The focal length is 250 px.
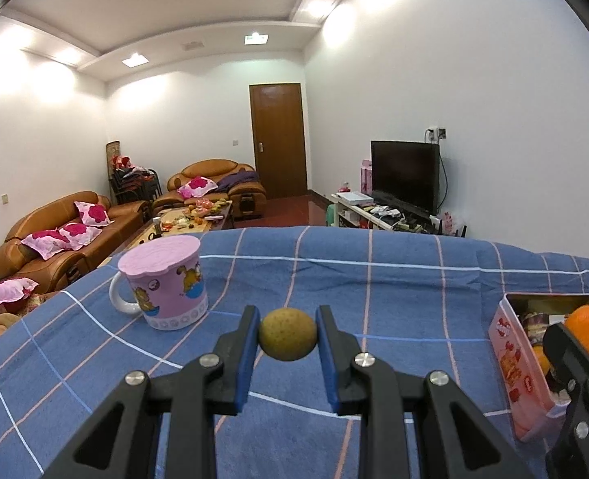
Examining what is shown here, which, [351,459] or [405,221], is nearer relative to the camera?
[351,459]

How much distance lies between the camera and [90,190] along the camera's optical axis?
112.41 inches

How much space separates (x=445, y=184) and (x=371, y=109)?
1.169 metres

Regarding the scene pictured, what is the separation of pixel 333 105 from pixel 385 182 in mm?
1690

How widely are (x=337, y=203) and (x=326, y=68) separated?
82.02 inches

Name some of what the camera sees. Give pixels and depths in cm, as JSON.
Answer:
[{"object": "pink lidded mug", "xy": [163, 281], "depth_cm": 22.1}, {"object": "small greenish-yellow round fruit", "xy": [287, 334], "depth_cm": 10.0}]

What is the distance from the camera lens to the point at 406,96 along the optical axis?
5.129ft

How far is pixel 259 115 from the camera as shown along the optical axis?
3.829m

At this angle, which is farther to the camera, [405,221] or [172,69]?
[172,69]

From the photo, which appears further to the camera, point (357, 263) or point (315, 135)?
point (315, 135)

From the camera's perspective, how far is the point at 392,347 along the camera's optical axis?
207 mm

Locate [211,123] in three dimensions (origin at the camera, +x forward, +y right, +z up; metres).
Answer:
(3.675, -1.358, 1.954)

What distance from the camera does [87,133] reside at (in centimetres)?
266.0

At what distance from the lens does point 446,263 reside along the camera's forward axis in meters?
0.256

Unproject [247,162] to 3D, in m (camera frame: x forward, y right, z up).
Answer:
(4.026, -0.778, 1.310)

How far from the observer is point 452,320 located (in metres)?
0.222

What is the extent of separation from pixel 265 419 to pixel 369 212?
1769mm

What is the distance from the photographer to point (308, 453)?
11.9cm
